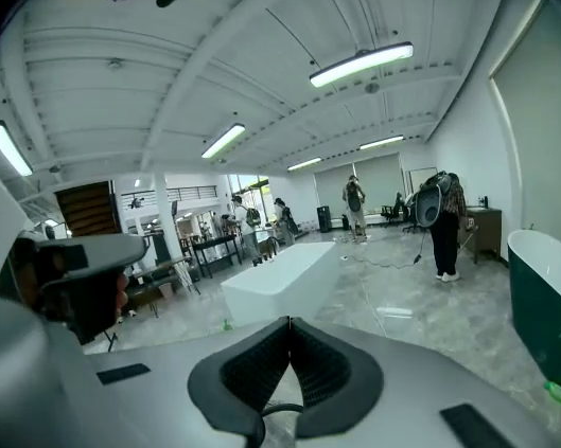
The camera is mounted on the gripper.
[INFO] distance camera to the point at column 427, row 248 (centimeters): 242
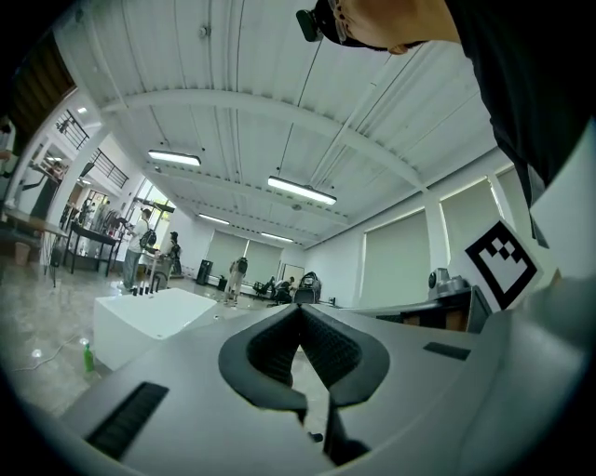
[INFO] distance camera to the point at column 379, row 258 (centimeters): 260
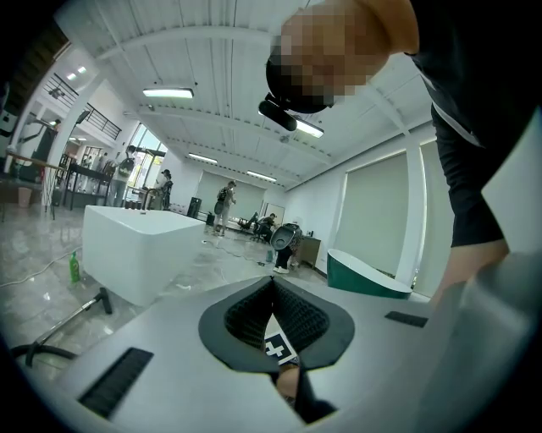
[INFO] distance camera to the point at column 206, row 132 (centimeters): 313
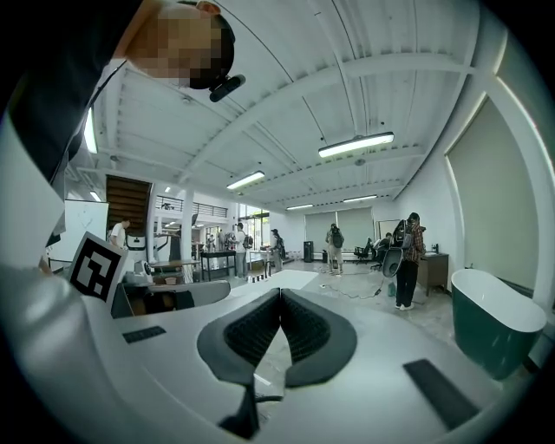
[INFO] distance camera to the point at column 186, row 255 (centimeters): 307
